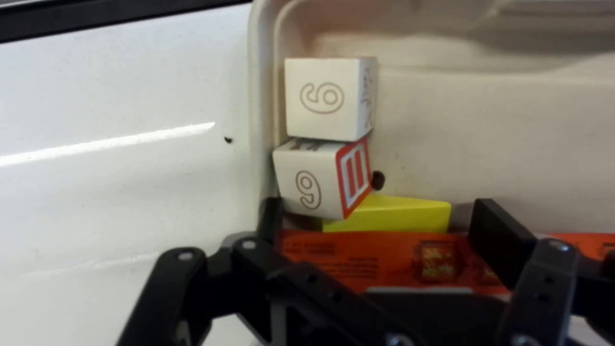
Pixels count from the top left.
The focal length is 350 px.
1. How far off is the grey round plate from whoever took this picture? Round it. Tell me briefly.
There isn't a grey round plate in this view.
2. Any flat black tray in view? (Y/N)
N.
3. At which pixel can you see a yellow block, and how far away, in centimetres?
(389, 215), 16cm
